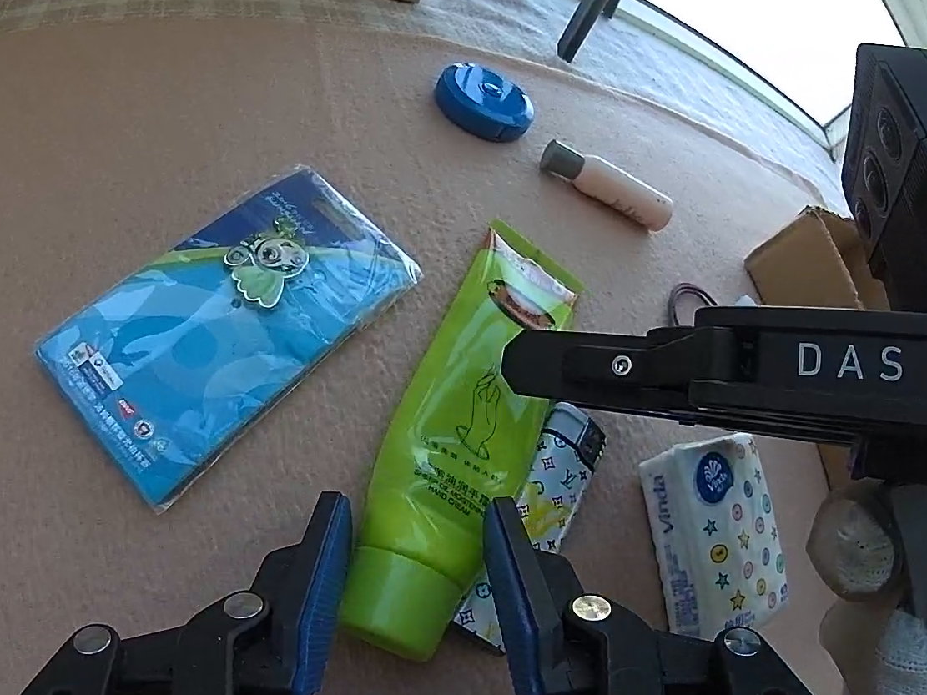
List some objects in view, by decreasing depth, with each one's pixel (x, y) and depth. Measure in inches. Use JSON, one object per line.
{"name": "small pink bottle", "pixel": [596, 177], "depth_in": 8.8}
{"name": "blue round container", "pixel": [479, 99], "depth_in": 8.5}
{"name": "patterned lighter", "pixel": [570, 445], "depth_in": 6.3}
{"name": "tissue pack", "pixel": [713, 529], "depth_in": 5.8}
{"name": "green charm", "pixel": [260, 265], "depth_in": 5.7}
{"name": "blue plastic packet", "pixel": [167, 368], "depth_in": 5.0}

